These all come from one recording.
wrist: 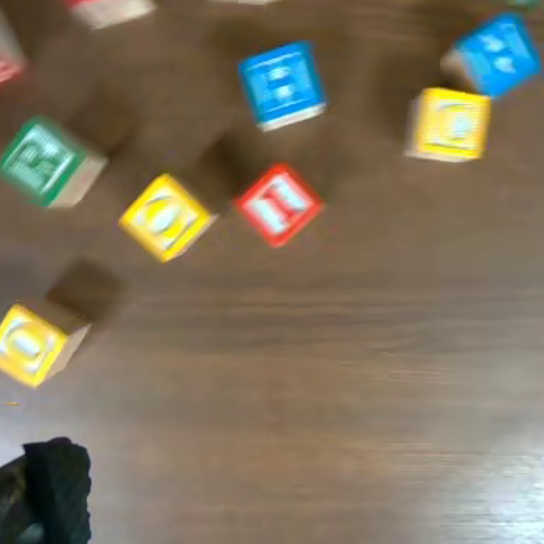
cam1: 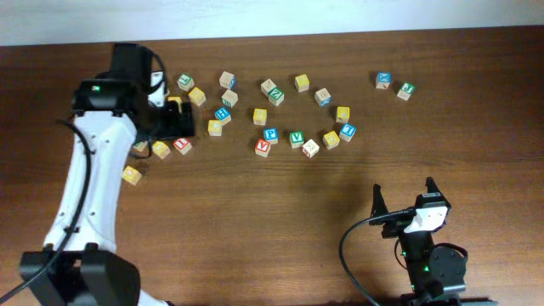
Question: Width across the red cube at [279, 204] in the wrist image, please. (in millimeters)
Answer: 32 mm.

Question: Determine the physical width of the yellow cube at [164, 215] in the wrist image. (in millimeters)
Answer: 32 mm.

